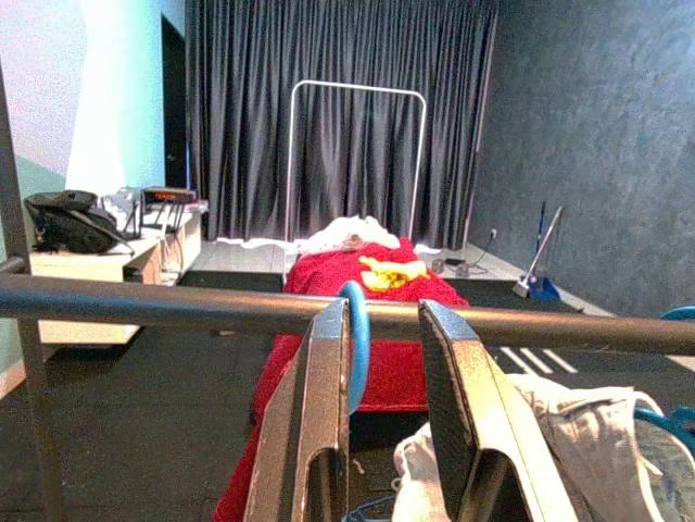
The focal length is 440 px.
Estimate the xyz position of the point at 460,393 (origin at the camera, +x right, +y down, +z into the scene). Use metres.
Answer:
(0.020, 0.024, 0.074)

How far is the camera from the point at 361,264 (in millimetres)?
1648

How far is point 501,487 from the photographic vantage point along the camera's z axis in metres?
0.065

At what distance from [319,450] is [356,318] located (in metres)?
0.053

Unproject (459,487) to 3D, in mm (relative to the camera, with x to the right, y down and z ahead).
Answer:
(19, 38, 71)

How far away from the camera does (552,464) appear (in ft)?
0.207

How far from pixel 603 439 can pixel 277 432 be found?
0.285 metres

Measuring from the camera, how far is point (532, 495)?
6.0 centimetres

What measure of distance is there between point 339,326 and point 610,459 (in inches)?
10.84

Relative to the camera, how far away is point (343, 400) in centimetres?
7.1

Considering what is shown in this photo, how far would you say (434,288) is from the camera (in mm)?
1492

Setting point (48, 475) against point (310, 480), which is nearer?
point (310, 480)

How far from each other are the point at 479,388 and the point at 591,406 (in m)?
0.267

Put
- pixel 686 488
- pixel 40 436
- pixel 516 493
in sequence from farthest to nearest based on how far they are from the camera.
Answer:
pixel 40 436
pixel 686 488
pixel 516 493

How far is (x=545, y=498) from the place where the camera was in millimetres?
59

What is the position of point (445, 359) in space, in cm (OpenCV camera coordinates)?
(1.9, 2.0, 8.1)

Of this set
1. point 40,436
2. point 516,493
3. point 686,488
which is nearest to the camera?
point 516,493

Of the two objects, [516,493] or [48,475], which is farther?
[48,475]

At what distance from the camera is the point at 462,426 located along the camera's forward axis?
0.070m

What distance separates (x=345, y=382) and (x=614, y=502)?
0.298m

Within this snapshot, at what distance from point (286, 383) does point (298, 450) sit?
15mm

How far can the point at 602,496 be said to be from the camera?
0.279m
